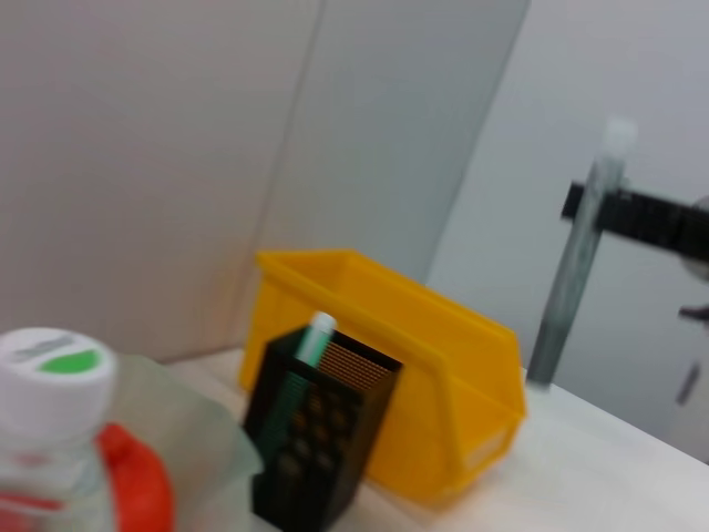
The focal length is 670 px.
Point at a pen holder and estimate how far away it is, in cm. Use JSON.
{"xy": [314, 418], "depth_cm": 40.2}
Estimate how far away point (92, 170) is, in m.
0.44
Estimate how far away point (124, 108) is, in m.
0.44
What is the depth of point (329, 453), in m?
0.40
